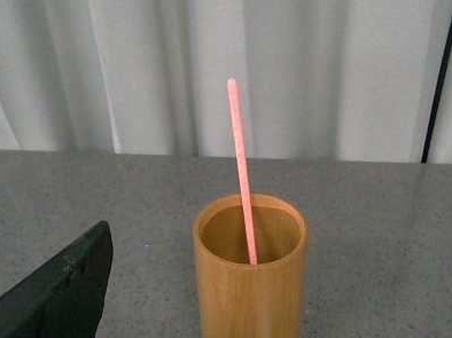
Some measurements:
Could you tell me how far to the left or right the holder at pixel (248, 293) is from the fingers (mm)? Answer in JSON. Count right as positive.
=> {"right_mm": -12}
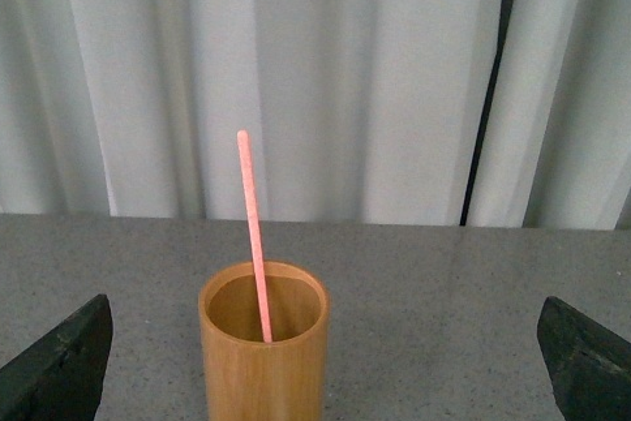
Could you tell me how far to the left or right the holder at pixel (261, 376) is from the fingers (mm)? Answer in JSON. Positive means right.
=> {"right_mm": -15}
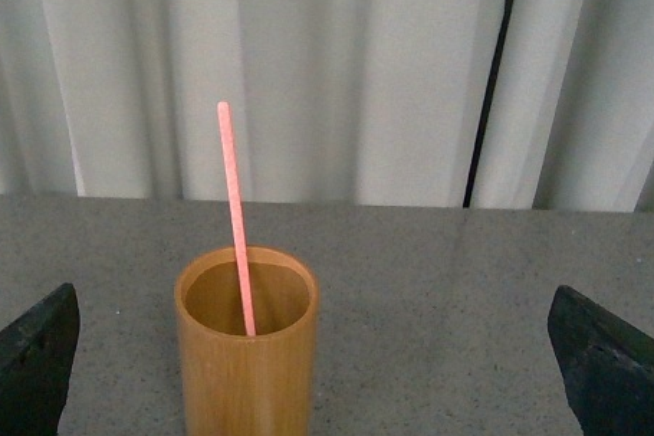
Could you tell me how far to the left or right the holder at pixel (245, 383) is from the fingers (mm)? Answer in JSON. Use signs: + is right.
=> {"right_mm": -15}
